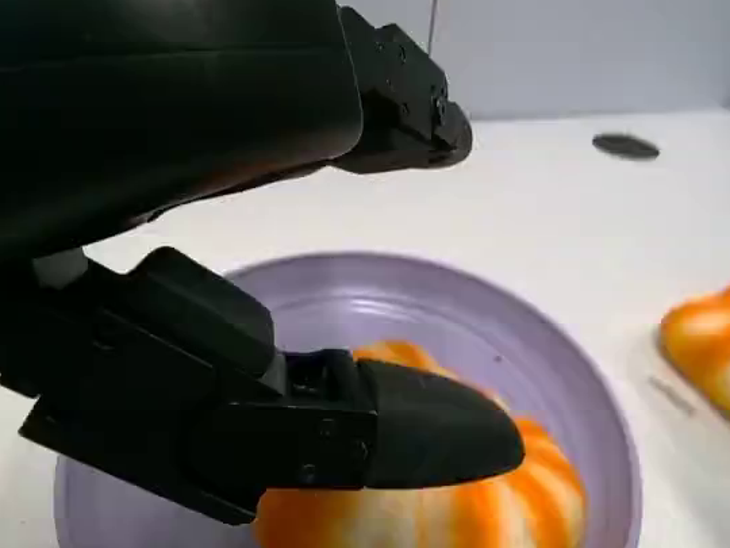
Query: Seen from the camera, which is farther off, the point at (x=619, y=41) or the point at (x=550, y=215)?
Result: I think the point at (x=619, y=41).
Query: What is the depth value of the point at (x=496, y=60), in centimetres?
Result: 46.5cm or so.
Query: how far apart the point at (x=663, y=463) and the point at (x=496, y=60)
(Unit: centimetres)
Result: Around 37.0cm, point to point.
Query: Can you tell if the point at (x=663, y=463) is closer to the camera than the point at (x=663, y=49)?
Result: yes
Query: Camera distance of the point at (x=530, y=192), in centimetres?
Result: The point at (x=530, y=192) sits about 37.3cm away.
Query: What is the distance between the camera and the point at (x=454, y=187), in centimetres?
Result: 37.8cm, roughly.
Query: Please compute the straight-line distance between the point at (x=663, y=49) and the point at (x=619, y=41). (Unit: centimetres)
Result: I get 4.7cm.
